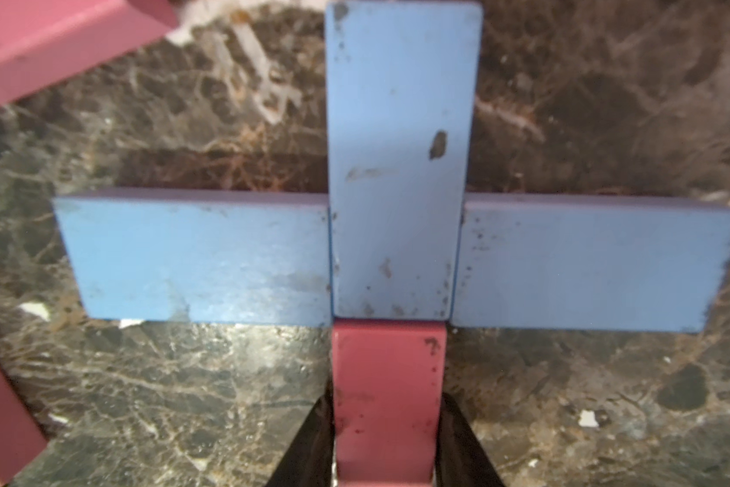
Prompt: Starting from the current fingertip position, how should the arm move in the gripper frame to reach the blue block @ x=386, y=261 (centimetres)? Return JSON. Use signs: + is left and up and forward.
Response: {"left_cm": -0.1, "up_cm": 5.5, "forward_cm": -0.6}

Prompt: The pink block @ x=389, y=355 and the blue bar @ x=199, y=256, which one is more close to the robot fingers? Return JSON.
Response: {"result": "pink block"}

